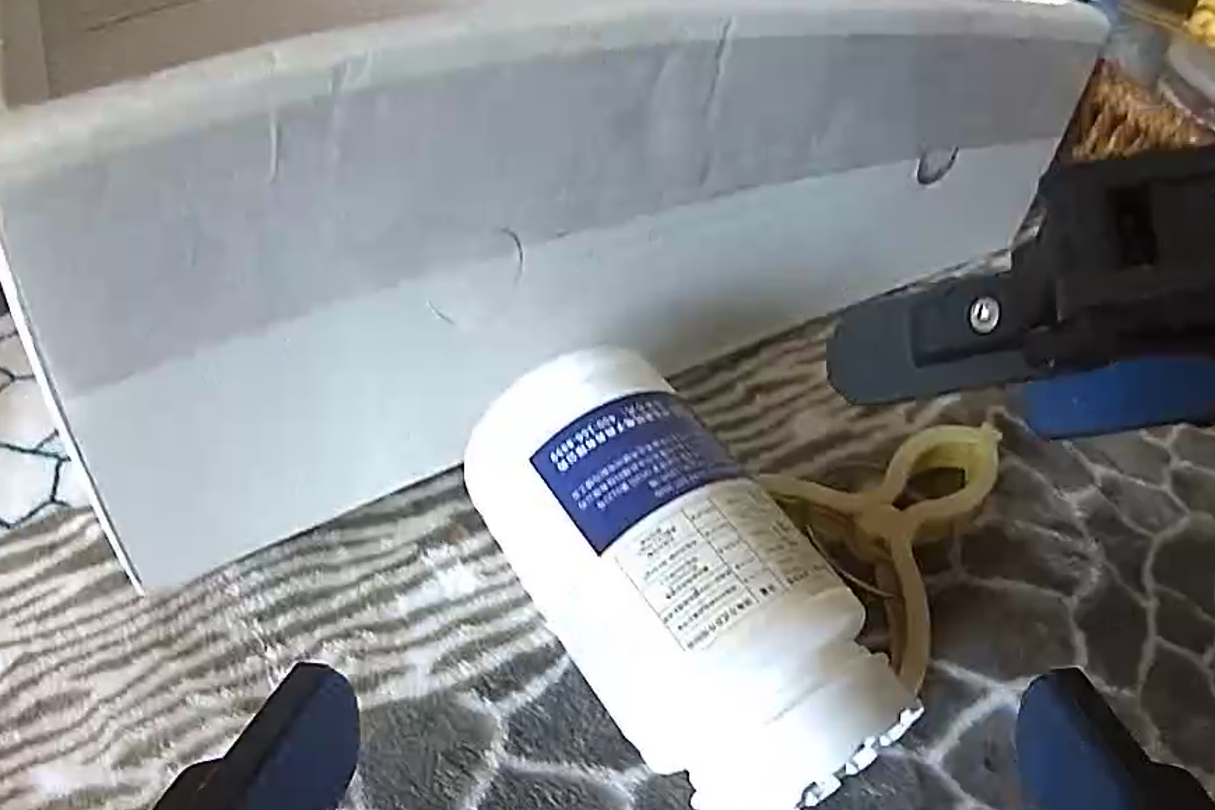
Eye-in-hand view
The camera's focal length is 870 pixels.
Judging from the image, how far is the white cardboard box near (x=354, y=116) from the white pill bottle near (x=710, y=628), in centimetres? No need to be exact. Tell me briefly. Best guess: 10 cm.
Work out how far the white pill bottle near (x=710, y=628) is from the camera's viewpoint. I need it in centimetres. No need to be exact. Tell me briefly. 13 cm.
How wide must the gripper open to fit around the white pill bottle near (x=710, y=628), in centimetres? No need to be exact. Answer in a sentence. That'd be about 4 cm.
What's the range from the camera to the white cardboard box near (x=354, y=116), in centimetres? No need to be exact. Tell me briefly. 12 cm or so.
